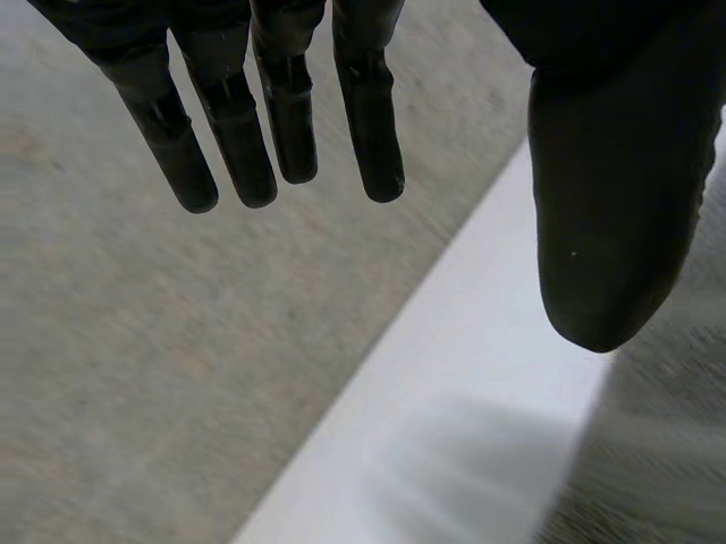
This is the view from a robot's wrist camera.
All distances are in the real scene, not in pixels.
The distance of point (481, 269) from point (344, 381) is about 20.0 cm.
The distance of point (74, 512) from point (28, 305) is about 19.8 cm.
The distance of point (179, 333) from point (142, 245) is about 9.8 cm.
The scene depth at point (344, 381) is 51.0 cm.
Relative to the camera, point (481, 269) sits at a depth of 44.8 cm.
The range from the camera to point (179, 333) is 45.7 cm.
